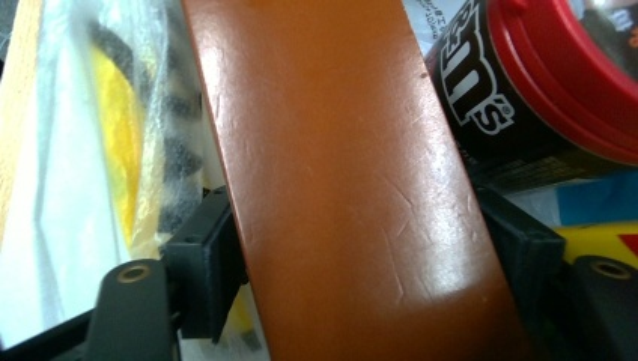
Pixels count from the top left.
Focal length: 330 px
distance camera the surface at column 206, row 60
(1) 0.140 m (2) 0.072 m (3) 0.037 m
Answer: (2)
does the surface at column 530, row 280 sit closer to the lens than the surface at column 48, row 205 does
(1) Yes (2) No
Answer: (1)
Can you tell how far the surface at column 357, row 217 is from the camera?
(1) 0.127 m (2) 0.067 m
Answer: (2)
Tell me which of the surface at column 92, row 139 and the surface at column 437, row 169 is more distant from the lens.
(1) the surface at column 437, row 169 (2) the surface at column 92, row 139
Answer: (2)
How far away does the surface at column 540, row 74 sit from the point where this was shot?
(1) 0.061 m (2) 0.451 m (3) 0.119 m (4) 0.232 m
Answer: (1)
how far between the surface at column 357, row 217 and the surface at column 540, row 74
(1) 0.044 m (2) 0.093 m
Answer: (1)
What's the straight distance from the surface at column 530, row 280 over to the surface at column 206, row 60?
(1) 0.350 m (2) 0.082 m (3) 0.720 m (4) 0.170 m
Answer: (2)
